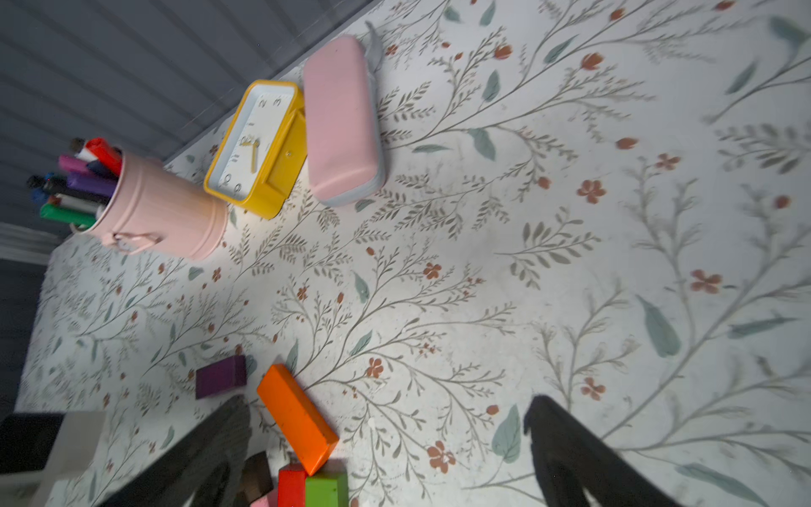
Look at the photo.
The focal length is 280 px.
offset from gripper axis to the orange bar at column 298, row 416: Left 8.2 cm, then down 14.0 cm
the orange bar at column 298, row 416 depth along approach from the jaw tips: 9.5 cm
